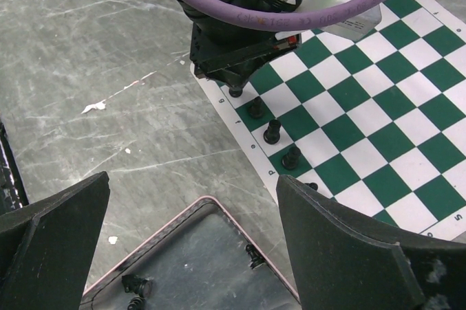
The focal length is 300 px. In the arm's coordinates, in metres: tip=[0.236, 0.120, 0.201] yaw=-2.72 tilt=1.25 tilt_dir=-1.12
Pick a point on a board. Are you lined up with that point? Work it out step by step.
Board: at (376, 100)
Where the gripper would land if lowered vertically: (217, 224)
Gap right in the picture ≈ 0.196 m
Gap up in the picture ≈ 0.143 m
Picture right, in the arm's axes = (cos(yaw), sin(yaw)) = (cos(-2.72), sin(-2.72)) = (-0.912, -0.409)
Picture up, in the arm's axes = (-sin(yaw), cos(yaw)) = (0.409, -0.912)
Move = gap right * picture right + gap up * picture up = 0.196 * (-0.912, -0.409) + 0.143 * (0.409, -0.912) = (-0.120, -0.211) m
New position = tip + move = (0.236, 0.120) + (-0.120, -0.211) = (0.116, -0.091) m
Length of the move = sqrt((-0.120)^2 + (-0.211)^2) = 0.243 m
Lined up (within 0.02 m)? 0.243 >= 0.02, so no
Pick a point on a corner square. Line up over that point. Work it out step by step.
Corner square: at (439, 196)
Where the gripper would land if lowered vertically: (217, 224)
Gap right in the picture ≈ 0.236 m
Gap up in the picture ≈ 0.026 m
Picture right, in the arm's axes = (cos(yaw), sin(yaw)) = (cos(-2.72), sin(-2.72)) = (-0.912, -0.409)
Picture up, in the arm's axes = (-sin(yaw), cos(yaw)) = (0.409, -0.912)
Move = gap right * picture right + gap up * picture up = 0.236 * (-0.912, -0.409) + 0.026 * (0.409, -0.912) = (-0.205, -0.120) m
New position = tip + move = (0.236, 0.120) + (-0.205, -0.120) = (0.031, 0.000) m
Length of the move = sqrt((-0.205)^2 + (-0.120)^2) = 0.238 m
Lined up to begin with (within 0.02 m)? 0.238 >= 0.02, so no
